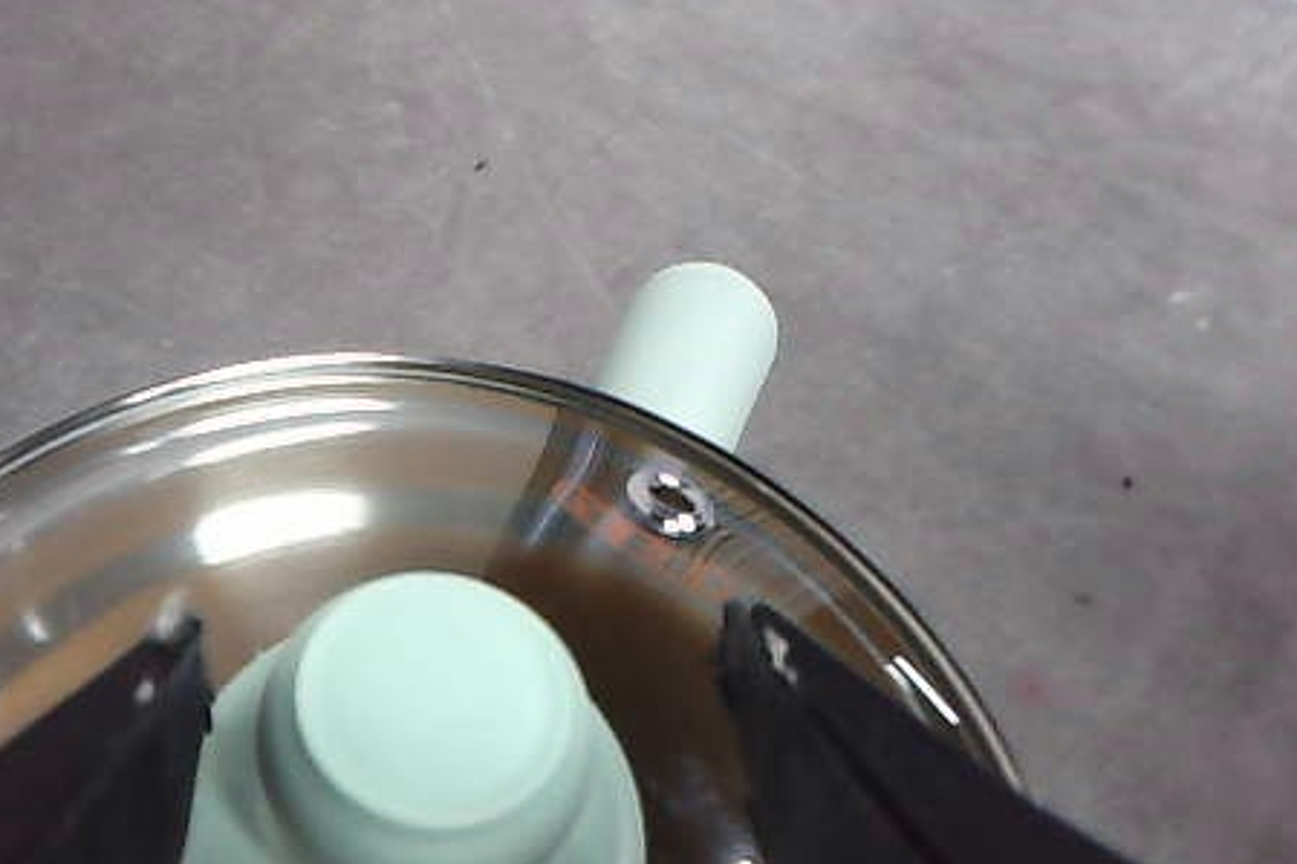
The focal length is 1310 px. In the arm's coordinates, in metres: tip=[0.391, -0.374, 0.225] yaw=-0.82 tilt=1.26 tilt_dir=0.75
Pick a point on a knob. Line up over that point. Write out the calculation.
Knob: at (423, 787)
Where the gripper would land: (482, 667)
Gap right in the picture ≈ -0.005 m
Gap up in the picture ≈ -0.012 m
Picture right, in the arm's axes = (cos(yaw), sin(yaw)) = (cos(-0.82), sin(-0.82)) = (0.682, -0.731)
Picture up, in the arm's axes = (-sin(yaw), cos(yaw)) = (0.731, 0.682)
Move = gap right * picture right + gap up * picture up = -0.005 * (0.682, -0.731) + (-0.012) * (0.731, 0.682) = (-0.012, -0.005) m
New position = tip + move = (0.391, -0.374) + (-0.012, -0.005) = (0.379, -0.379) m
Length of the move = sqrt((-0.012)^2 + (-0.005)^2) = 0.013 m
Lined up to begin with (within 0.02 m)? 0.013 < 0.02, so yes
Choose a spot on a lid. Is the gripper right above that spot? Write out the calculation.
Lid: at (105, 541)
Where the gripper would land: (482, 667)
Gap right in the picture ≈ -0.051 m
Gap up in the picture ≈ 0.048 m
Picture right, in the arm's axes = (cos(yaw), sin(yaw)) = (cos(-0.82), sin(-0.82)) = (0.682, -0.731)
Picture up, in the arm's axes = (-sin(yaw), cos(yaw)) = (0.731, 0.682)
Move = gap right * picture right + gap up * picture up = -0.051 * (0.682, -0.731) + 0.048 * (0.731, 0.682) = (0.000, 0.070) m
New position = tip + move = (0.391, -0.374) + (0.000, 0.070) = (0.391, -0.304) m
Length of the move = sqrt(0.000^2 + 0.070^2) = 0.070 m
Lined up (within 0.02 m)? 0.070 >= 0.02, so no
